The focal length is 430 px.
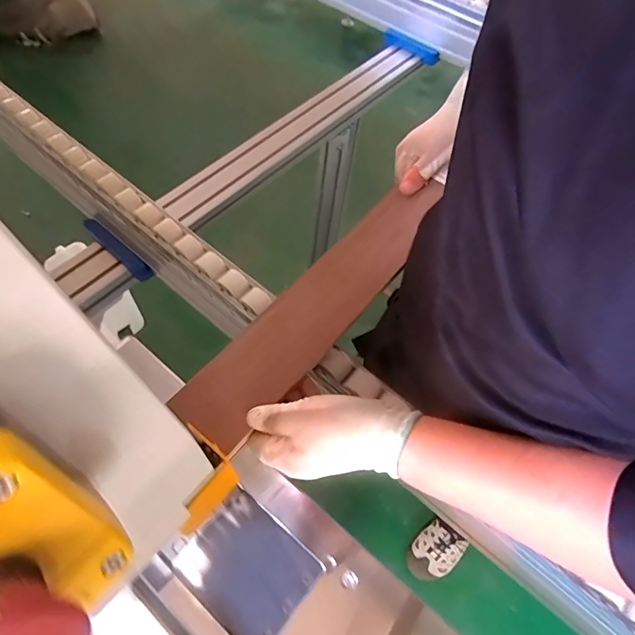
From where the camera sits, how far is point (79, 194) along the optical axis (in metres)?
0.64

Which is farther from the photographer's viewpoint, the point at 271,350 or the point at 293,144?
the point at 293,144

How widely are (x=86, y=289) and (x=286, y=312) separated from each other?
35.6cm

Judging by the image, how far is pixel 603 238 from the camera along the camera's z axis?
0.666 feet

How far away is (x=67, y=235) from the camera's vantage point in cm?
105.8

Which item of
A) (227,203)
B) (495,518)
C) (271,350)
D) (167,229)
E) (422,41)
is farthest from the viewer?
(422,41)

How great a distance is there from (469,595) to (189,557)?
3.752 ft

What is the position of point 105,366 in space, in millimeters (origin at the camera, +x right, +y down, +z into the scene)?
(-89, 20, 181)

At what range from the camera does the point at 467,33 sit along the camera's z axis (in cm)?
97.6

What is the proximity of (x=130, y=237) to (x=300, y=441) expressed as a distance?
0.45m

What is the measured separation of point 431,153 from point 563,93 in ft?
1.13

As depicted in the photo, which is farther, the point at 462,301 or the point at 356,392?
the point at 356,392

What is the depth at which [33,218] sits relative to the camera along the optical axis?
3.213ft

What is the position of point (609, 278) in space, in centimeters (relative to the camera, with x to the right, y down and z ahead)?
(13.4, -1.8, 20.2)

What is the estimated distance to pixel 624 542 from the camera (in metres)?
0.26

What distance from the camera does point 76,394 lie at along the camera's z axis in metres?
0.17

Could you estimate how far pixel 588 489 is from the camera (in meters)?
0.29

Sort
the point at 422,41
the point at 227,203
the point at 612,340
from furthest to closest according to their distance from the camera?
1. the point at 422,41
2. the point at 227,203
3. the point at 612,340

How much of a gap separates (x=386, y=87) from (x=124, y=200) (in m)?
0.67

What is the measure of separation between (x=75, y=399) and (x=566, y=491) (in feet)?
0.98

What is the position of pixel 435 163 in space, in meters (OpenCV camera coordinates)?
(0.147, -0.192, 0.545)

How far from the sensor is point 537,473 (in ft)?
0.99

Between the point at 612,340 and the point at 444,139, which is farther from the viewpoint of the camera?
the point at 444,139
